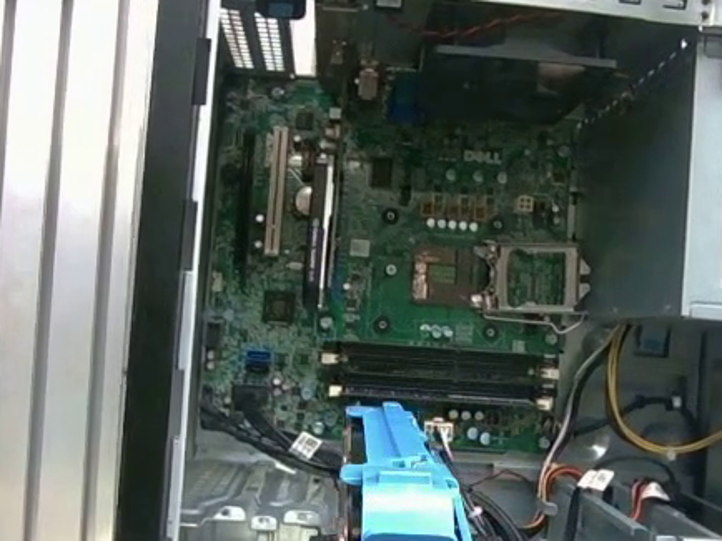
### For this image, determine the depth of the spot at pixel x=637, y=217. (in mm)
Around 376 mm

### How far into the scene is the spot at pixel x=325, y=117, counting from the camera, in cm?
Around 46.1 cm

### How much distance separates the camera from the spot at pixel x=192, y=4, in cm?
Around 30.2 cm

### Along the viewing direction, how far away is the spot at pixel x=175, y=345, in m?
Around 0.291 m

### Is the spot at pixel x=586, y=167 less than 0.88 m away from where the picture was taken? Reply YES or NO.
YES

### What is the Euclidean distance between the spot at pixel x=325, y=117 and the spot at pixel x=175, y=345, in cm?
Around 22.6 cm

